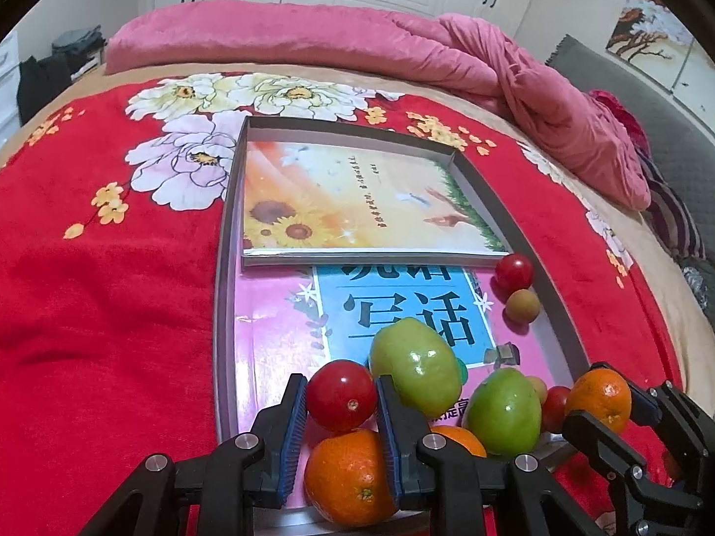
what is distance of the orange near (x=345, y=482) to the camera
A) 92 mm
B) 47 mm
A)
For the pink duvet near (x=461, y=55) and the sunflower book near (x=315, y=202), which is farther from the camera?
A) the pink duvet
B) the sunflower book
A)
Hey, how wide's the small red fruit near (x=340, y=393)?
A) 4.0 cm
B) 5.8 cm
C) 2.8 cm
C)
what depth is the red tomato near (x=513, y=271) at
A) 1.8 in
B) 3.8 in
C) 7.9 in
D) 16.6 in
C)
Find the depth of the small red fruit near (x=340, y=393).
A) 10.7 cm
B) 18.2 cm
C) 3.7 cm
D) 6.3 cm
A)
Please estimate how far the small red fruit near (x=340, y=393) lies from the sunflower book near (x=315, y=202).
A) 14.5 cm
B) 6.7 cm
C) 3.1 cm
A)
